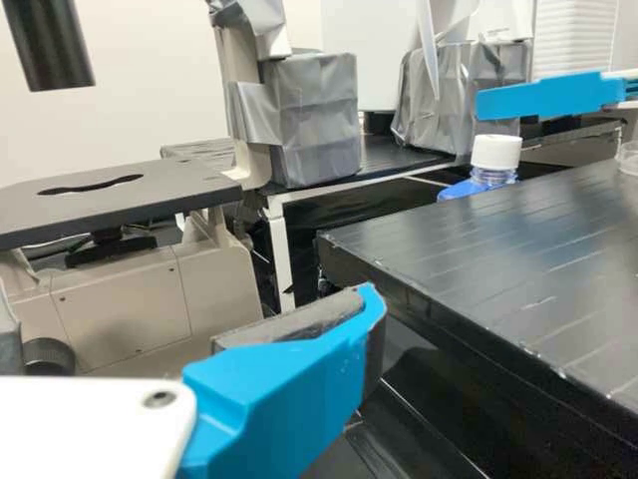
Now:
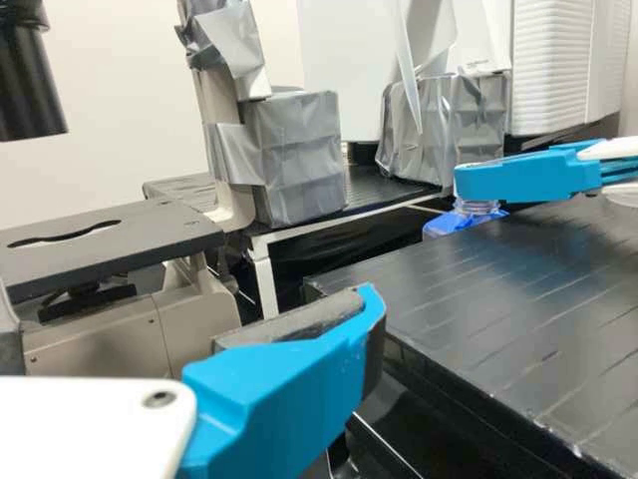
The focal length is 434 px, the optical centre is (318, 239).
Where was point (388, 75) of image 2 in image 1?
[408, 42]
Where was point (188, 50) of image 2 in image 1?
[212, 7]
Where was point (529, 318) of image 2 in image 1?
[530, 269]
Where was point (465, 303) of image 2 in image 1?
[469, 255]
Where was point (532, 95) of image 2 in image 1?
[553, 66]
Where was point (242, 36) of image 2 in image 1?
out of view
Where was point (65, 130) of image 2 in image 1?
[92, 82]
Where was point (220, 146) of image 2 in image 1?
[240, 104]
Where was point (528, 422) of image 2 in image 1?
[519, 350]
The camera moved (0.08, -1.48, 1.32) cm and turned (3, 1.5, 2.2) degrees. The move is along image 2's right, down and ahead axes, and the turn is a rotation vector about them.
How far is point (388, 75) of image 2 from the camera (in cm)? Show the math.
Match in image 1: (408, 42)
Lens distortion: small
With the camera's turn undone = (408, 42) rotated by (-3, -1.5, -2.2) degrees = (387, 67)
Shift in y = 67 - 75 = -8 px, too small to triangulate
Depth ≈ 57.9 cm
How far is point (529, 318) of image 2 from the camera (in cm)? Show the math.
Match in image 1: (530, 269)
Lens distortion: small
With the camera's turn undone = (530, 269) rotated by (-3, -1.5, -2.2) degrees = (518, 284)
Shift in y = 284 - 318 = -34 px
Pixels from centre = 284 - 239 = 45 px
Depth = (focal length * move down - pixels from centre * move ahead) / shift = (434 * (-1.48) - 45 * 1.32) / (-34) = (-642.32 - 59.4) / (-34) = -701.72 / (-34) = 20.6 cm
